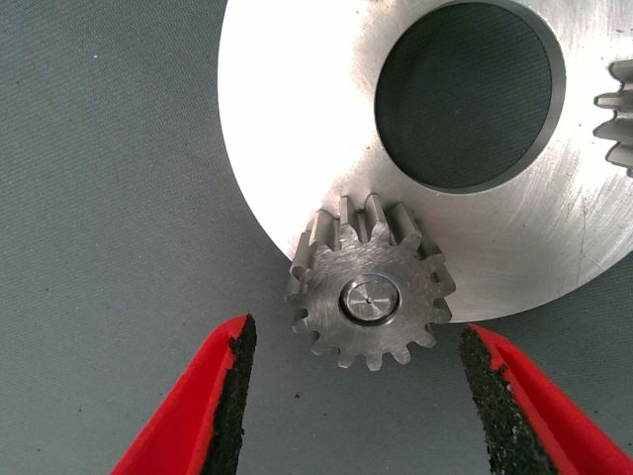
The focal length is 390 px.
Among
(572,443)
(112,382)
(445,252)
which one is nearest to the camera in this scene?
(572,443)

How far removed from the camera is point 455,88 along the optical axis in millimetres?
106

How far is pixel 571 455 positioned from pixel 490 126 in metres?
0.083

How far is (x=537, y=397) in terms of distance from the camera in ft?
0.234

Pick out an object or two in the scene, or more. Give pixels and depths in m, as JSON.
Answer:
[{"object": "gear", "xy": [396, 267], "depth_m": 0.094}, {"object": "carrier pin", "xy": [368, 297], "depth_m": 0.097}]

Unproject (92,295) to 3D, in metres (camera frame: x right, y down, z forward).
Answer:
(-0.082, 0.019, 0.136)

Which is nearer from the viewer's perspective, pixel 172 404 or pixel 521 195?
pixel 172 404

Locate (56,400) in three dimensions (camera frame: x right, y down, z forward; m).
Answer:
(-0.108, 0.064, 0.154)

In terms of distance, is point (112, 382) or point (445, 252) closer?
point (445, 252)

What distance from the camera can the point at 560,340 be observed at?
13.4 centimetres

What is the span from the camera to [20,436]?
0.162m

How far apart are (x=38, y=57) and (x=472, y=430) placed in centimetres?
19.4

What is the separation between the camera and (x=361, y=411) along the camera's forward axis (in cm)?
15.0

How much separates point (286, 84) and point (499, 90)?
5.9cm

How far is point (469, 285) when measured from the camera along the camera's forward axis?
0.120 metres

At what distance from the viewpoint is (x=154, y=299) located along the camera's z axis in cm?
13.6

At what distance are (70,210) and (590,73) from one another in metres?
0.157

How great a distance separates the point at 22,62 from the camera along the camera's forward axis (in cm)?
11.0
